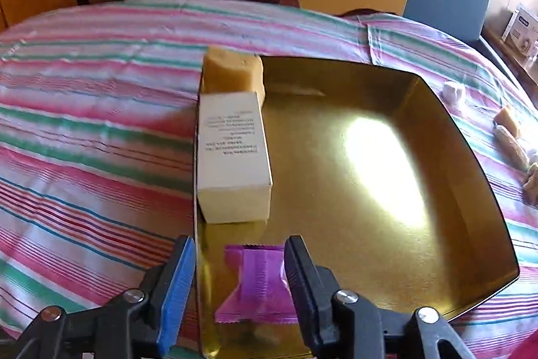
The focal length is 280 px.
[request] Camera-to-purple packet @ column 261, row 295 range?
(A) 0.077 m
(B) 0.038 m
(C) 0.155 m
(D) 0.313 m
[reply] C
[request] Roughly how long would you say the white box @ column 234, row 167 is?
(A) 0.106 m
(B) 0.164 m
[reply] A
[request] Jaw opening for the white box @ column 234, row 167?
(A) 0.050 m
(B) 0.026 m
[reply] A
[request] I need to know which of the white box @ column 234, row 167 and the gold tray is farther from the camera.
(A) the white box
(B) the gold tray
[reply] B
